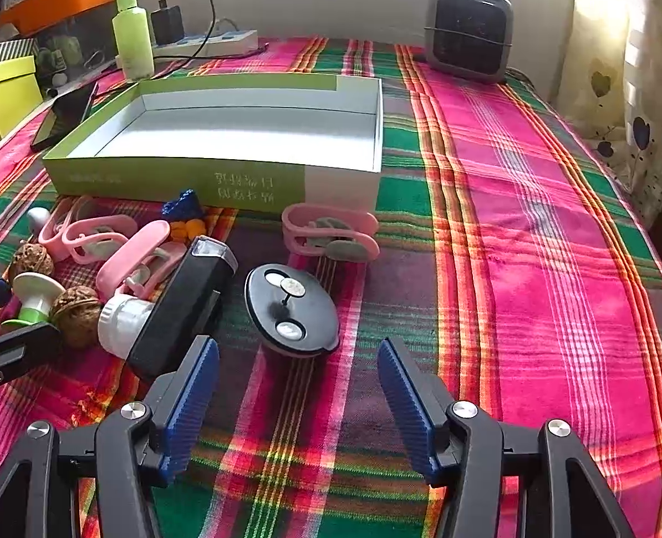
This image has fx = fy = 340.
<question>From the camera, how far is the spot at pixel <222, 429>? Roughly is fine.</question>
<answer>roughly 12 centimetres</answer>
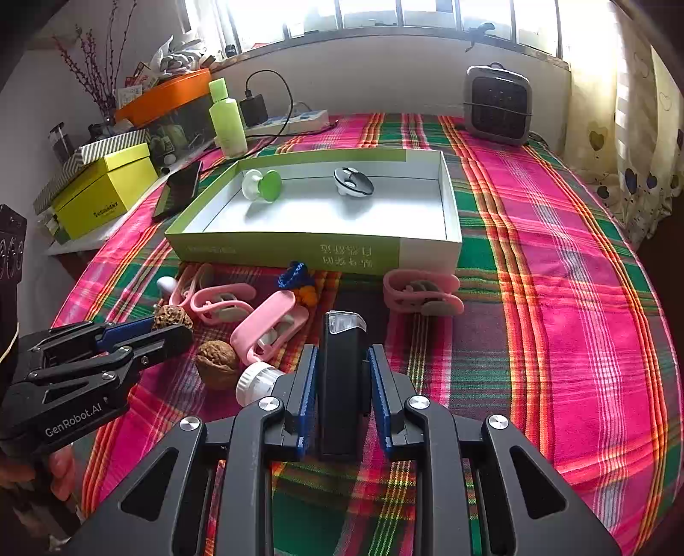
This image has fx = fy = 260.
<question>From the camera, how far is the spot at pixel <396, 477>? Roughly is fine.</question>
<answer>roughly 10 centimetres</answer>
